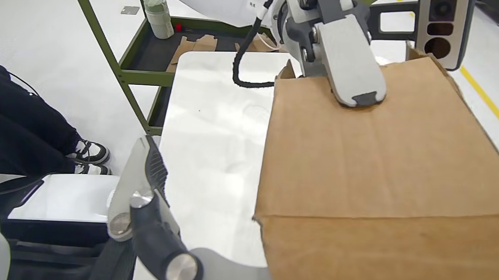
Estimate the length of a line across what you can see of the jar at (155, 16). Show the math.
Real size ≈ 7.9 cm
Edge pixels: (147, 19), (169, 13)
Size in pixels = √((169 - 147)² + (19 - 13)²) = 23 px
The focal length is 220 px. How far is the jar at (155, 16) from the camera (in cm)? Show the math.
Depth = focal length · real size / size in pixels = 220 · 7.9 / 23 = 75.6 cm
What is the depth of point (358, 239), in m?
0.064
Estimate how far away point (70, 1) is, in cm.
159.6
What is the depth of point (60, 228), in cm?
53.7
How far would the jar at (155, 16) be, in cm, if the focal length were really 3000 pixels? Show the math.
Depth = focal length · real size / size in pixels = 3000 · 7.9 / 23 = 1030.4 cm
